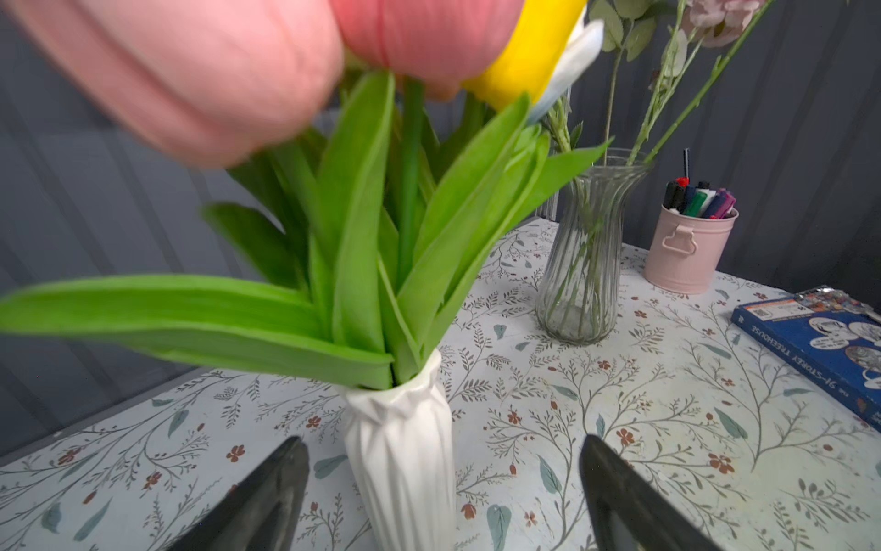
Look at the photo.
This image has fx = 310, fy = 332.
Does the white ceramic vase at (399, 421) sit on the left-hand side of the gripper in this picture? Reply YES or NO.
YES
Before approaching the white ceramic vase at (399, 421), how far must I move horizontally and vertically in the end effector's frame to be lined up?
left 1.9 centimetres and down 3.4 centimetres
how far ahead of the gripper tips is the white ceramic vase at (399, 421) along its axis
3.8 centimetres
